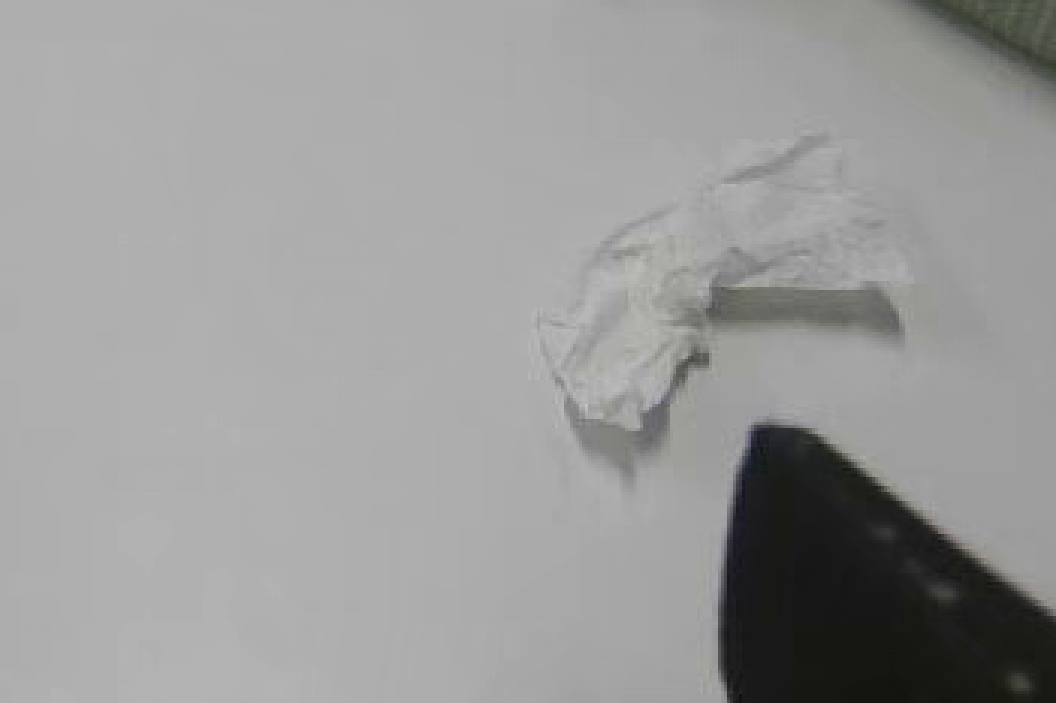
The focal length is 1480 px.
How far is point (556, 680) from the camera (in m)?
0.359
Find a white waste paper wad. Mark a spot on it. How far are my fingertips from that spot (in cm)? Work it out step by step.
Where the fingertips would meet: pixel (347, 544), depth ≈ 12.0 cm
White waste paper wad: pixel (782, 218), depth ≈ 43.1 cm
Forward = object depth - fingertip depth = 43.1 - 12.0 = 31.1 cm
Right of the fingertips ≈ 13.2 cm
Down from the fingertips ≈ -1.1 cm
Straight-line distance = sqrt(forward^2 + right^2 + down^2) = sqrt(31.1^2 + 13.2^2 + (-1.1)^2) = 33.8 cm
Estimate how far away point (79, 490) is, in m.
0.393
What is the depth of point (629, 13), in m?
0.518
